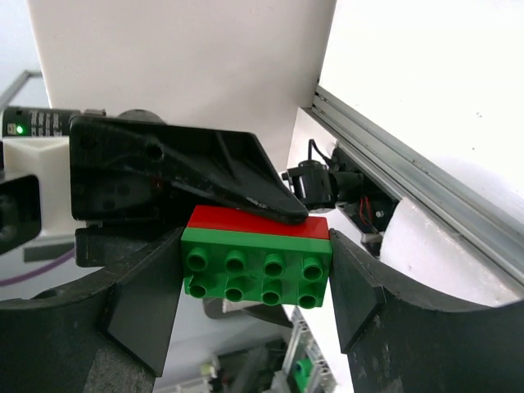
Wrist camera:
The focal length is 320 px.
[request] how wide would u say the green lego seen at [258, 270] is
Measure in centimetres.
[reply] 2.9 centimetres
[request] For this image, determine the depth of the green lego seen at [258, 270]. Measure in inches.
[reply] 5.3 inches
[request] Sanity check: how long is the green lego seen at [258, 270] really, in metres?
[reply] 0.059 metres
